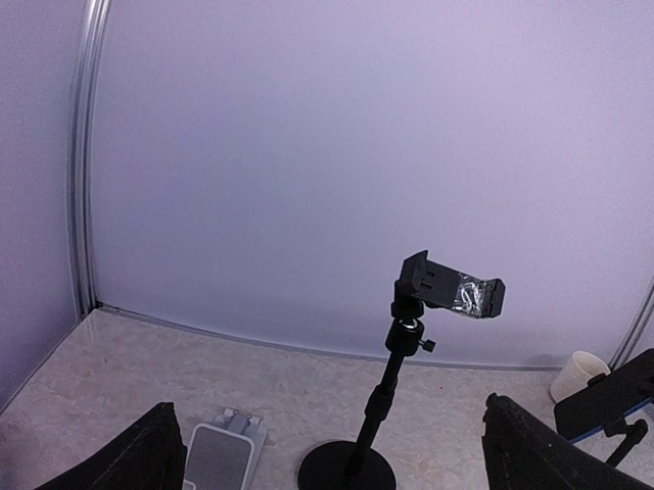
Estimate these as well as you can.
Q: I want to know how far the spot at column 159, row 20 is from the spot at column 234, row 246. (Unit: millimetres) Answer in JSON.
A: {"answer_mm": 376}
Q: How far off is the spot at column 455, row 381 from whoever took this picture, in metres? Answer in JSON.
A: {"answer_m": 0.568}
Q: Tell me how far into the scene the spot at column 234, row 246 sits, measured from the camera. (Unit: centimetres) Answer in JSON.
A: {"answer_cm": 55.2}
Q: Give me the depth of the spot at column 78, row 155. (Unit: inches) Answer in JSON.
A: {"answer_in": 18.8}
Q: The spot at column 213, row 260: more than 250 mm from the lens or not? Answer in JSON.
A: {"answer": true}
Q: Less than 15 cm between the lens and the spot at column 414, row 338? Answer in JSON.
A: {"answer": false}
